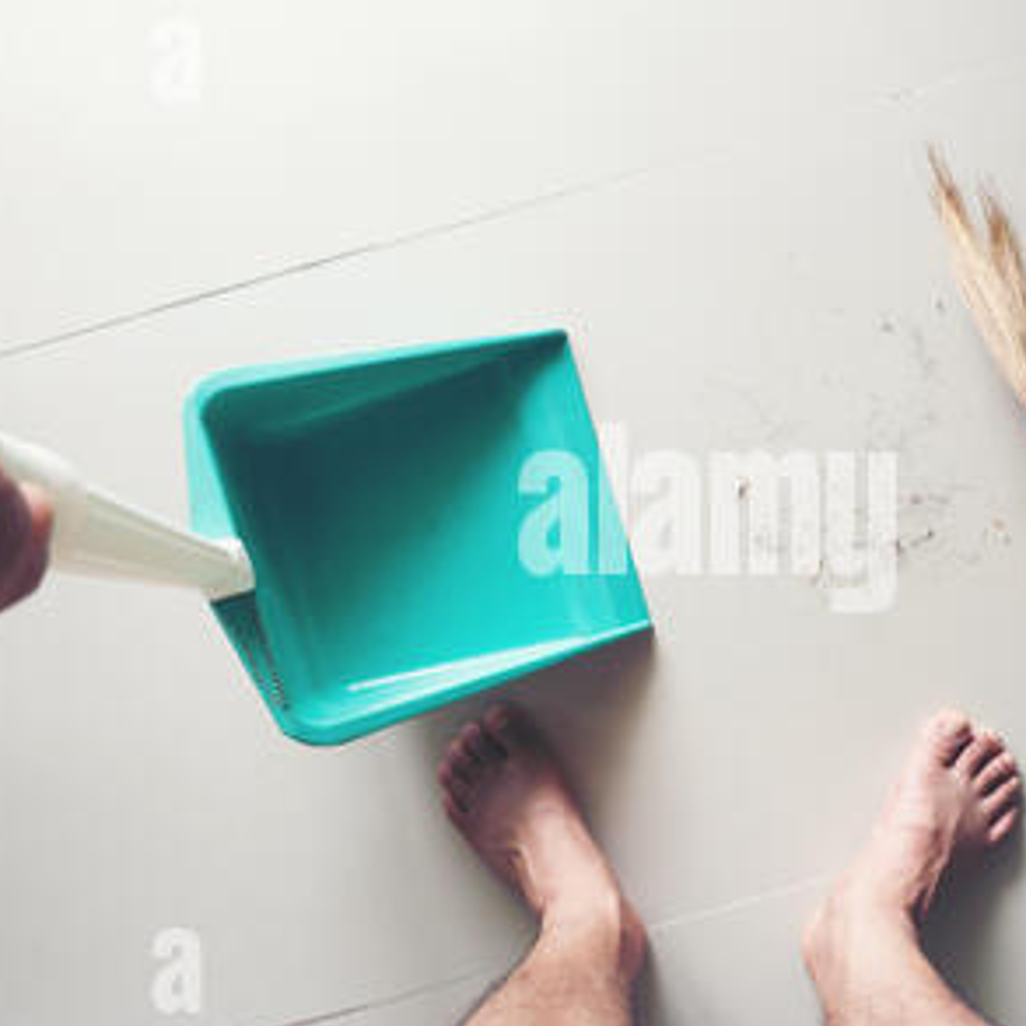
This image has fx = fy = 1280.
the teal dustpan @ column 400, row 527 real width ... 27.7 centimeters
